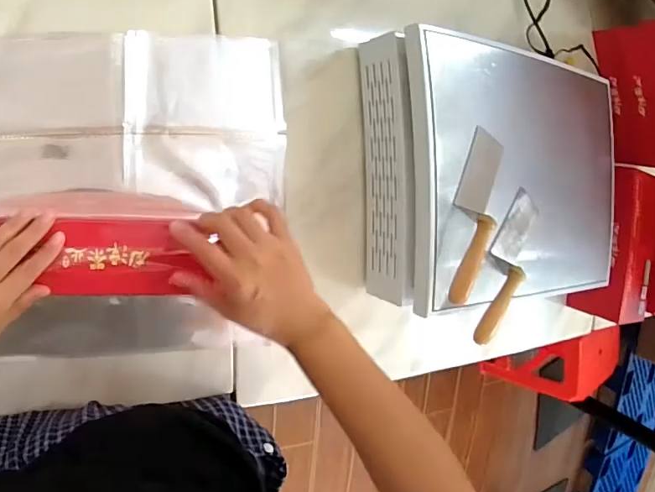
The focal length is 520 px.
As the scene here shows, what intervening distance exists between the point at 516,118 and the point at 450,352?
1.218ft

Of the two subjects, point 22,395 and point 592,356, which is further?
point 592,356

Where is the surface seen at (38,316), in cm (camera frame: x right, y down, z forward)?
(-33.6, 7.9, 53.3)

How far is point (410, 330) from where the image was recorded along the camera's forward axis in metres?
0.716

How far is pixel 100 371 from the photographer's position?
526mm

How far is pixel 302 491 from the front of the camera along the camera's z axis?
1.557 m

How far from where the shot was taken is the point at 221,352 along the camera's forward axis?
59.7 centimetres

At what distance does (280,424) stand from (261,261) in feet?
4.243

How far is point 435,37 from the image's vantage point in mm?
528

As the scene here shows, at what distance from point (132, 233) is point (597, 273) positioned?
677 mm

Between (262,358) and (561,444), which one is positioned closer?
(262,358)

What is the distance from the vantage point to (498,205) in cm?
59.1

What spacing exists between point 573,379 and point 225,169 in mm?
1367

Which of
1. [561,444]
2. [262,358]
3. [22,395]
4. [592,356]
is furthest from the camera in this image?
[561,444]

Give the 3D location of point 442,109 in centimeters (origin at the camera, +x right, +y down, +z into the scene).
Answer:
(13.0, -14.5, 53.5)

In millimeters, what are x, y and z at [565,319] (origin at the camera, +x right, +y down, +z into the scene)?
(501, 127, 981)

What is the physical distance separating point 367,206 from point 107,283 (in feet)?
1.147

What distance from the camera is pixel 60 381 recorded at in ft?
1.631

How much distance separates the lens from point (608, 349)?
147.5 centimetres

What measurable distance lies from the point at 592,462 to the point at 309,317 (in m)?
2.613

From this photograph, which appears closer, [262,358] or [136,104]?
[136,104]

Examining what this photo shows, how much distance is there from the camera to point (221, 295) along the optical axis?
1.349 feet

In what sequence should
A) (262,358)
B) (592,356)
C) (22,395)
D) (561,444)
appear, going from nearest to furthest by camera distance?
(22,395) → (262,358) → (592,356) → (561,444)
